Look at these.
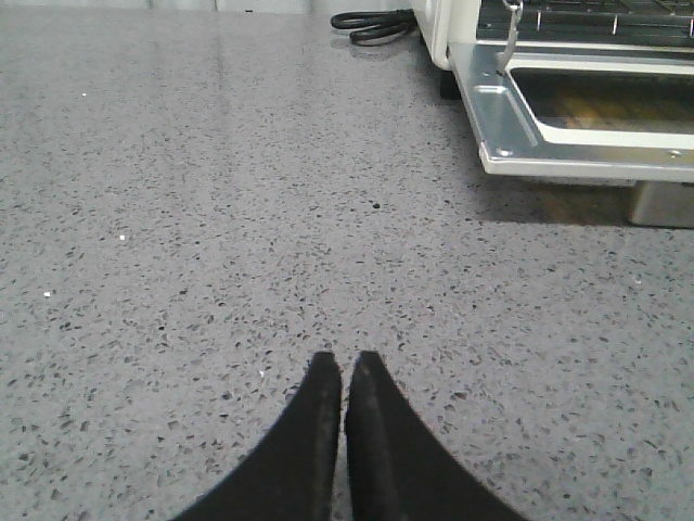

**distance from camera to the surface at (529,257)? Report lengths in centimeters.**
In this image, the depth of the surface at (529,257) is roughly 23.5 centimeters.

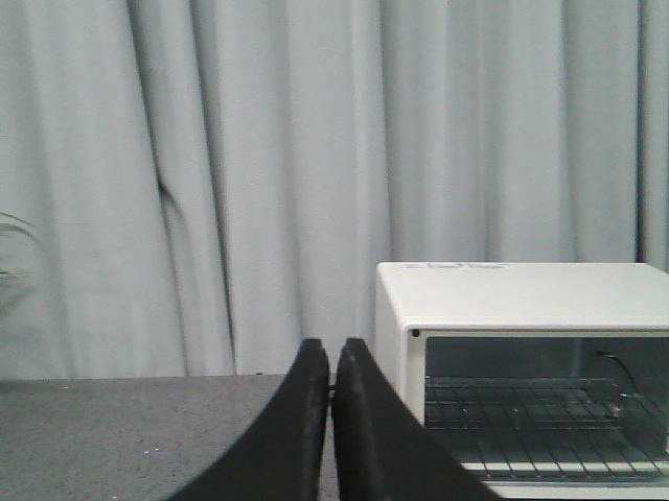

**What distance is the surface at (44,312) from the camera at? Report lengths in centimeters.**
The depth of the surface at (44,312) is 76.3 centimeters.

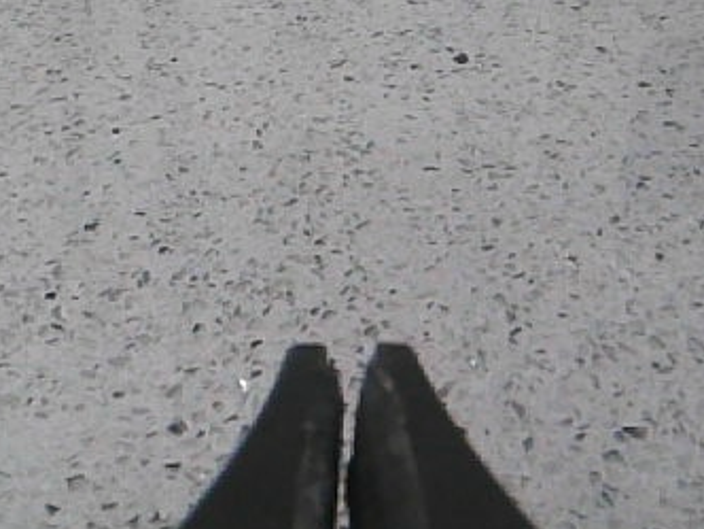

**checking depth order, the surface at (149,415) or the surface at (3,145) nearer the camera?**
Comparing the surface at (149,415) and the surface at (3,145), the smaller distance from the camera belongs to the surface at (149,415).

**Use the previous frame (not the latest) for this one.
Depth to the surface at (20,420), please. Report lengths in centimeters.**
The surface at (20,420) is at a depth of 68.3 centimeters.

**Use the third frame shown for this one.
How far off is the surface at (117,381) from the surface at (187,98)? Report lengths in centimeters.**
The distance from the surface at (187,98) to the surface at (117,381) is 8.8 centimeters.

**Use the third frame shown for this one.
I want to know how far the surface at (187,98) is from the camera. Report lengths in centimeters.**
The camera depth at the surface at (187,98) is 25.0 centimeters.

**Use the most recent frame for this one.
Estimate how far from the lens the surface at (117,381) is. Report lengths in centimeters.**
The z-distance from the camera to the surface at (117,381) is 18.5 centimeters.

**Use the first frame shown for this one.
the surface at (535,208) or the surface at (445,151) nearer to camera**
Measured from the camera, the closer of the surface at (535,208) and the surface at (445,151) is the surface at (535,208).

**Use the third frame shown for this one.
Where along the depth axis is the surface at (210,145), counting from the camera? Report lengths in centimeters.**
The z-distance from the camera to the surface at (210,145) is 23.5 centimeters.

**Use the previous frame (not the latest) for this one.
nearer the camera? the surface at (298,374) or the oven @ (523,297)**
Depth-wise, of the surface at (298,374) and the oven @ (523,297), the nearer is the surface at (298,374).

